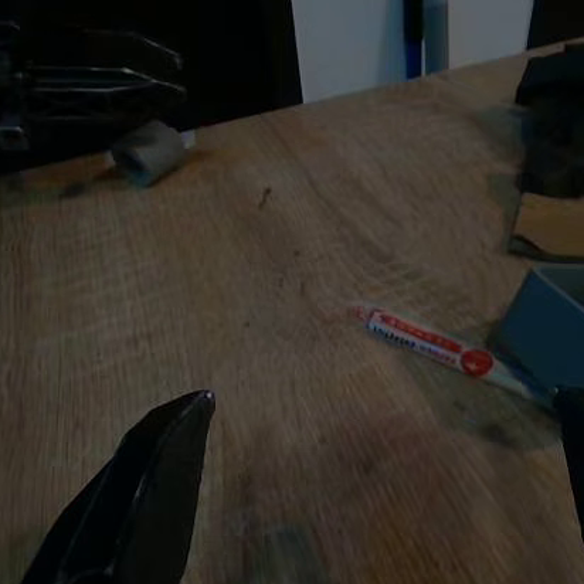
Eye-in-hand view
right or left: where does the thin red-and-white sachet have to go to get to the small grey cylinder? left
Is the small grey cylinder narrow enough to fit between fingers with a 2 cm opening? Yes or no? no
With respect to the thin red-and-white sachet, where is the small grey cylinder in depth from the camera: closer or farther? farther
